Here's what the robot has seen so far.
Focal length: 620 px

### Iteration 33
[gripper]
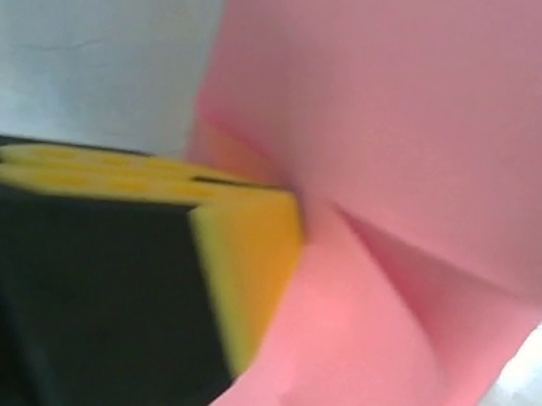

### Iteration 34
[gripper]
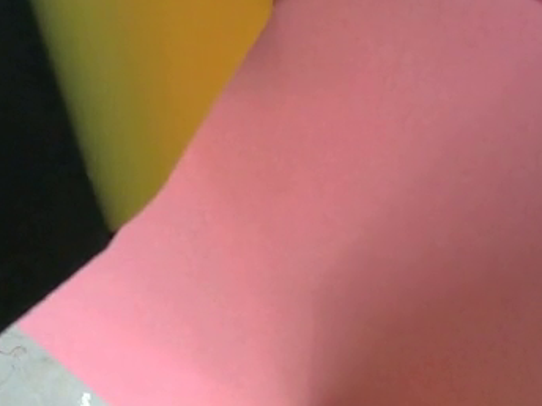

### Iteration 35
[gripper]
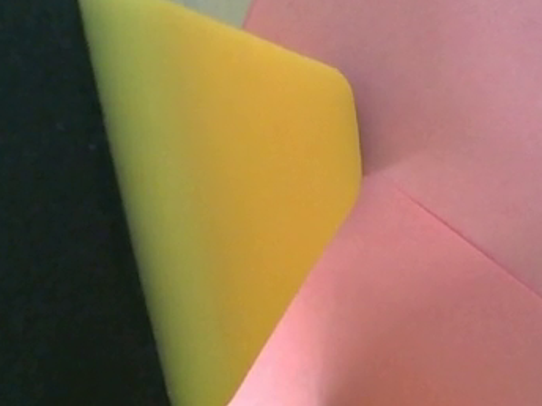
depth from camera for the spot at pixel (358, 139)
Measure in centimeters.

8 centimeters

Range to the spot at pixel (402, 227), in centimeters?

8 centimeters

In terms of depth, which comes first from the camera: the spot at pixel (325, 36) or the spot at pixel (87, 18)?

the spot at pixel (87, 18)

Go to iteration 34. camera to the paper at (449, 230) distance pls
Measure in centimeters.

7 centimeters

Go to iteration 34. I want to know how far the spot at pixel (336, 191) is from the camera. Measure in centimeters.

8 centimeters

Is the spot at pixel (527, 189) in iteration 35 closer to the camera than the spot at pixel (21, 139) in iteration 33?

yes

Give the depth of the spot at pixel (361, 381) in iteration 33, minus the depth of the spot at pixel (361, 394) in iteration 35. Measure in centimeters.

6 centimeters

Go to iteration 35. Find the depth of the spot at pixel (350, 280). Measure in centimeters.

8 centimeters

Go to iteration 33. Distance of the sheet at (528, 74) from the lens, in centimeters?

10 centimeters

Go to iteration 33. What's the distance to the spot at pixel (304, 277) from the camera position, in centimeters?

15 centimeters

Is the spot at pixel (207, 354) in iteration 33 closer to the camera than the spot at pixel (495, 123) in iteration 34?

no

